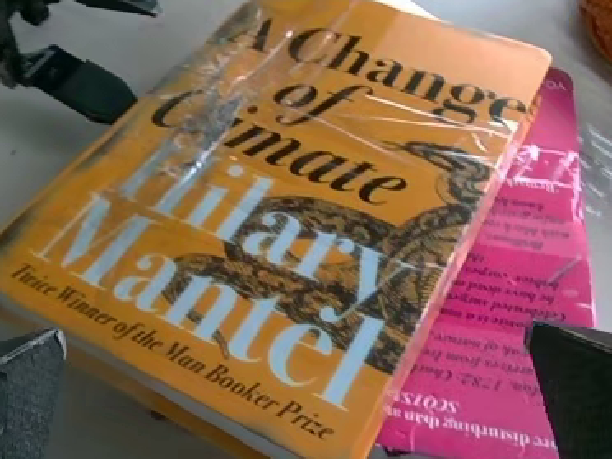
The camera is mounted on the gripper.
Is pixel (578, 451) in front of pixel (510, 433), as seen from the camera? (Y/N)
Y
Is pixel (479, 372) in front of pixel (158, 101), as seen from the camera? (Y/N)
Y
Is pixel (417, 175) in front of pixel (431, 69), as seen from the camera? (Y/N)
Y
Give the depth of pixel (474, 213) relative to the camera. Measure in mm. No need to be exact. Digits only.
255
